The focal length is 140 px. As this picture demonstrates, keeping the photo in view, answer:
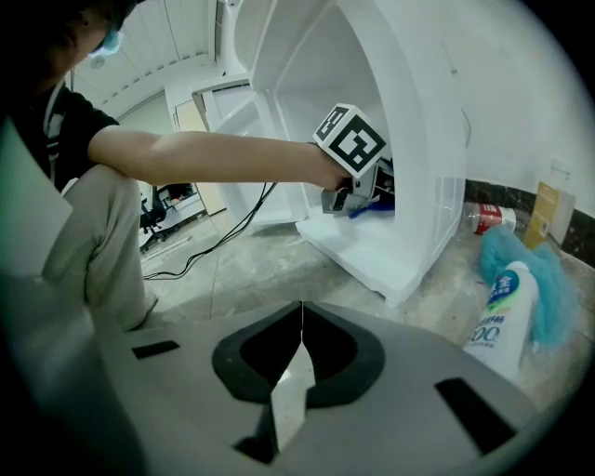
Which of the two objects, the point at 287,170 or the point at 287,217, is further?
the point at 287,217

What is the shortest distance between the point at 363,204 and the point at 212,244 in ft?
2.14

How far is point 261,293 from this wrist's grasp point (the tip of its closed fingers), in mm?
170

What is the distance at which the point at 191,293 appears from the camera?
31.0cm

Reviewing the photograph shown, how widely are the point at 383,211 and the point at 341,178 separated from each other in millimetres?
98

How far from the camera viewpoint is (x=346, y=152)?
0.15 meters

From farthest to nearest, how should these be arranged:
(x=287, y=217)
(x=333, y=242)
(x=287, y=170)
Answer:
(x=287, y=217), (x=333, y=242), (x=287, y=170)

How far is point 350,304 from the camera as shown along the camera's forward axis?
18.0 cm

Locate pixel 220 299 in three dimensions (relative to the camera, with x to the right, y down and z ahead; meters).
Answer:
(-0.168, 0.139, 0.265)

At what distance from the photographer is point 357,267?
17.7 centimetres

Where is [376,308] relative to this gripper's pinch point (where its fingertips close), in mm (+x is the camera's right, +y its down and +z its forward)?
(109, 44, 54)

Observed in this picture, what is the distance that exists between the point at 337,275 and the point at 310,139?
0.30 metres

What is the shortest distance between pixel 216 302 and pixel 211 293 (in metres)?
0.05

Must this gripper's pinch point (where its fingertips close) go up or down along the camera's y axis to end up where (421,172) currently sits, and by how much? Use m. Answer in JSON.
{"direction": "up", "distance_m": 0.107}

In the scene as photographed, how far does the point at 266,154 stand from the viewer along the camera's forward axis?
15.7 centimetres

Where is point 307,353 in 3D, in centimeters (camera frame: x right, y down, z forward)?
(1.0, 14.0, 13.7)

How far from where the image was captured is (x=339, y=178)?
206 mm

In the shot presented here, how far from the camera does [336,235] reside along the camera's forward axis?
0.26m

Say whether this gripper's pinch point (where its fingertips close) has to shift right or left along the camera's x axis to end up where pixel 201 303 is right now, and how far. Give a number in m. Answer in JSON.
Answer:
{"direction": "left", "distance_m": 0.218}

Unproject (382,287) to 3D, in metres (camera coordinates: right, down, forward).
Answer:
(0.098, 0.061, 0.144)

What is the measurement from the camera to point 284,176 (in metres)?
0.18

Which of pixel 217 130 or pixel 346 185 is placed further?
pixel 217 130

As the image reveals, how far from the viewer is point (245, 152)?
0.15 m

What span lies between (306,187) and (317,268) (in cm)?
18.7

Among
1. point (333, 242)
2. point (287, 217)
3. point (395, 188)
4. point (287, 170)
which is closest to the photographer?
point (395, 188)

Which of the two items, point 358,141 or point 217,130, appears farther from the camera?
point 217,130

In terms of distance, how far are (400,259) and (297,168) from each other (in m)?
0.18
